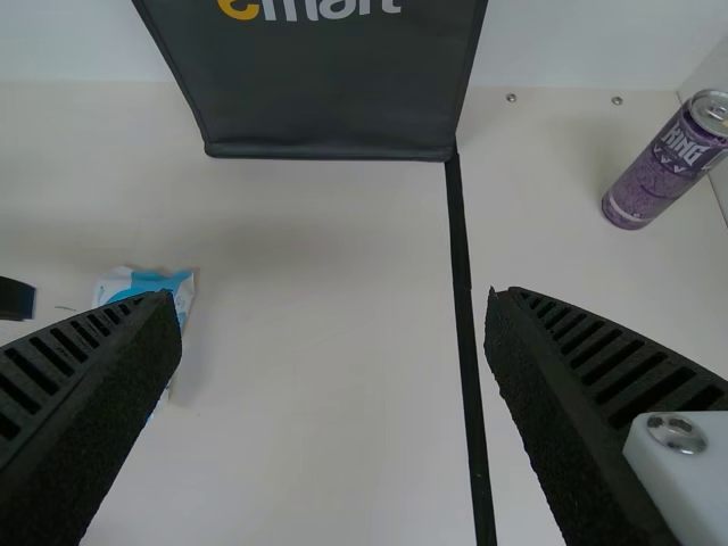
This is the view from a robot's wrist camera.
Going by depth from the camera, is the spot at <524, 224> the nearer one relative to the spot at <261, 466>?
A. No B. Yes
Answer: A. No
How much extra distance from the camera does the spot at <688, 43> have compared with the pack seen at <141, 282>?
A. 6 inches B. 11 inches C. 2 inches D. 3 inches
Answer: D. 3 inches
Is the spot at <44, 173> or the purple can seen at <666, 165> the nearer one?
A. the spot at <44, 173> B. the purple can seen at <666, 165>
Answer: B. the purple can seen at <666, 165>
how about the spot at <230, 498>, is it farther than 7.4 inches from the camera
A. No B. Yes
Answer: B. Yes
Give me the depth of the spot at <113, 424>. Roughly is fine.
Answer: 3 inches
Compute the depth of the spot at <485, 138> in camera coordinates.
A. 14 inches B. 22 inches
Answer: B. 22 inches
